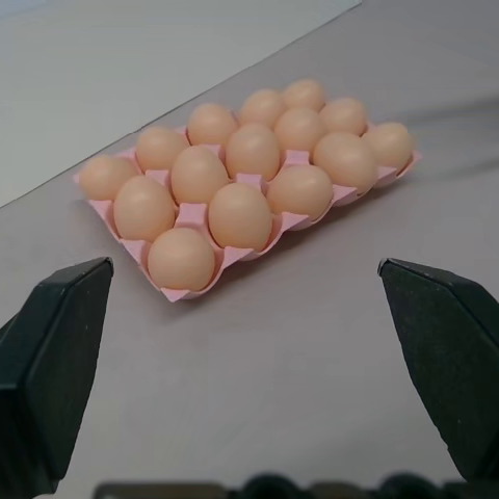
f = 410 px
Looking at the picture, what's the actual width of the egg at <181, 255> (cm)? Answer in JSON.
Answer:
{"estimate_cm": 3.8}
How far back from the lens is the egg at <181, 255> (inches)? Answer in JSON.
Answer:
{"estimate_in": 9.1}
